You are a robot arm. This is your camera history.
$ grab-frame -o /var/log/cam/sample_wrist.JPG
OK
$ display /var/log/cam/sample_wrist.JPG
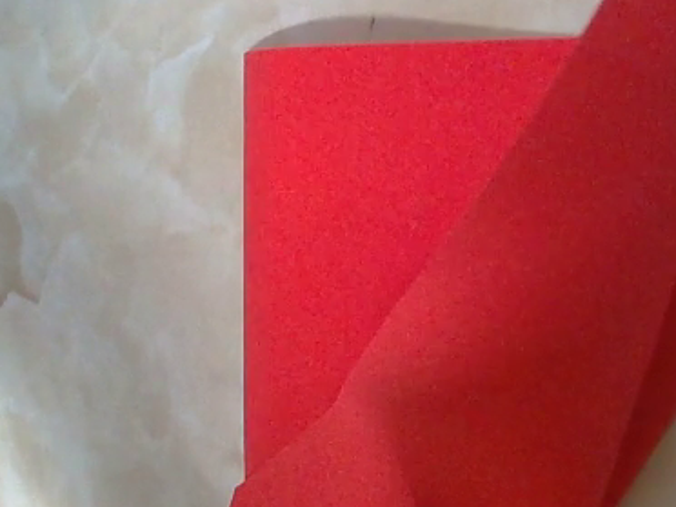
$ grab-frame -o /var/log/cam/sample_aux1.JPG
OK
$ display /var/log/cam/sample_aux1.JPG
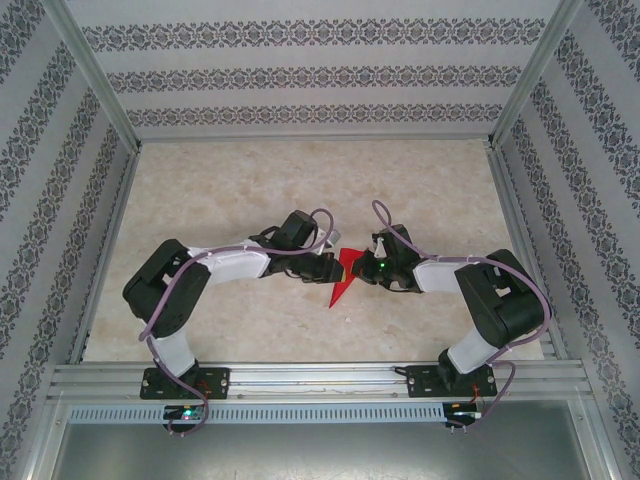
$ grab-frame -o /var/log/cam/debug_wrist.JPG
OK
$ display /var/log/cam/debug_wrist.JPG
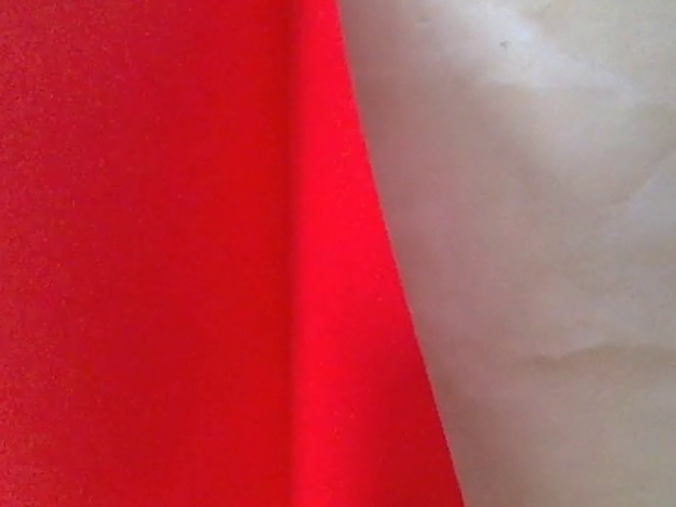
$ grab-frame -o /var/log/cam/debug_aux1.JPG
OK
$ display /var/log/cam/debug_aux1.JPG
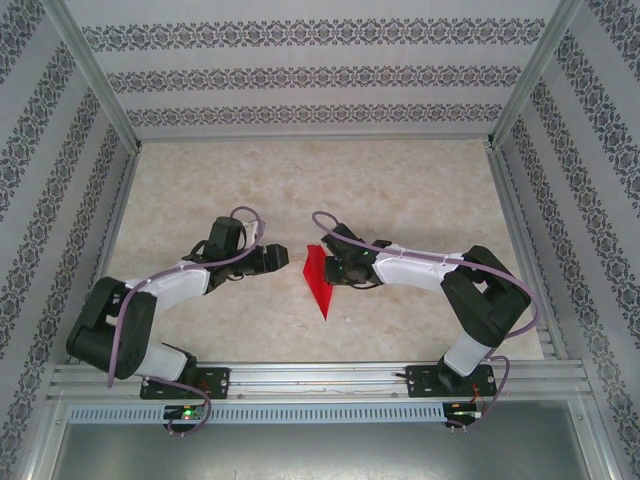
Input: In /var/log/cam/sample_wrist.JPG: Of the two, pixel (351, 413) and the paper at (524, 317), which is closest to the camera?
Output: paper at (524, 317)
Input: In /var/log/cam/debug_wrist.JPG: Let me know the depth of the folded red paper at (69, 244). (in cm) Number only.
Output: 10.3
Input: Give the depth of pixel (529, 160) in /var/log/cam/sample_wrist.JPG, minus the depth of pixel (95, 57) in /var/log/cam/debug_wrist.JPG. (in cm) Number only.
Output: -3.1
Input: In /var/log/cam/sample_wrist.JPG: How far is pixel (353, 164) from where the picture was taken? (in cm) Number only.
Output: 8.9
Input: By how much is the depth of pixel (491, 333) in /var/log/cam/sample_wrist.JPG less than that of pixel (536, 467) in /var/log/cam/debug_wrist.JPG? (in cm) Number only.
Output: 2.7
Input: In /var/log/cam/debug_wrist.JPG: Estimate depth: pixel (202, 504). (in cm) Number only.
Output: 11.3
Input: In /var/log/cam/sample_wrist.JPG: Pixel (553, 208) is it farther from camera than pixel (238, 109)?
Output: Nope
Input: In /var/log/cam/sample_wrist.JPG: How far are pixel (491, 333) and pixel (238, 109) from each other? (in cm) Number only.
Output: 5.6
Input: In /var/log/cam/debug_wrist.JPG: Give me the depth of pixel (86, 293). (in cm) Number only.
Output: 10.4
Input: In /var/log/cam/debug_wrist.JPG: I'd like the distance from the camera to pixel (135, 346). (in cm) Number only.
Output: 10.7
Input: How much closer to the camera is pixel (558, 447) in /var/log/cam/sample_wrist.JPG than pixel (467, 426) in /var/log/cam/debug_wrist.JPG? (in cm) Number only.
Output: 3.4
